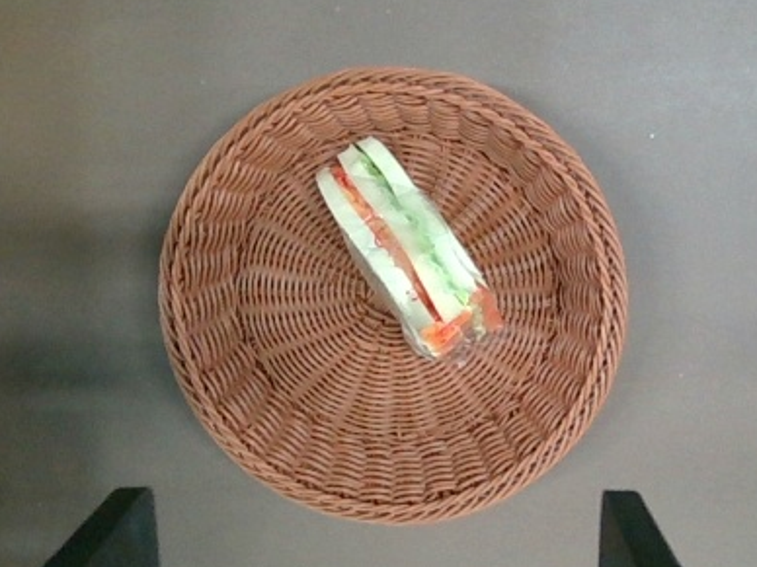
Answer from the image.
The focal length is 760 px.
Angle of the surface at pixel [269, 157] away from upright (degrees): 28
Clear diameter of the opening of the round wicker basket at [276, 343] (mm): 275
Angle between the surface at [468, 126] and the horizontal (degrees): 63
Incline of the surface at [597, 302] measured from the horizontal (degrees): 59
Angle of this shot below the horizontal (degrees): 77
